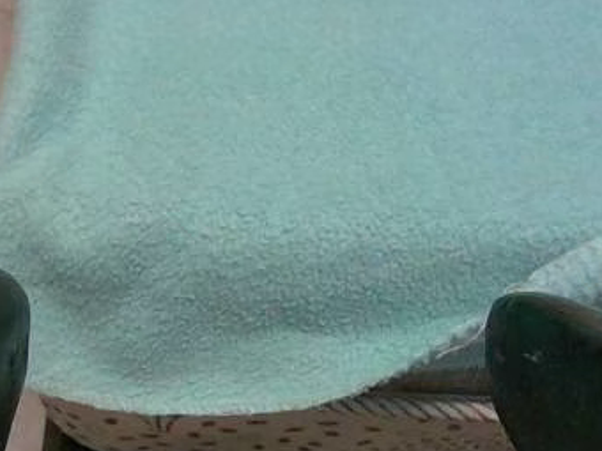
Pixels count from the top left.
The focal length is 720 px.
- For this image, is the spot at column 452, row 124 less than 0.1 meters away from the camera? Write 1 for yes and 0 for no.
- 0
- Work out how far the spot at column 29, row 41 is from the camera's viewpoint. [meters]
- Approximately 0.222 meters.
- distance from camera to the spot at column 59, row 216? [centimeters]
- It's roughly 19.8 centimeters from the lens.
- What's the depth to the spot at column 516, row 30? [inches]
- It's about 10.3 inches away.
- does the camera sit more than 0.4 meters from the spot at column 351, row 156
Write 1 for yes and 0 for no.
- 0
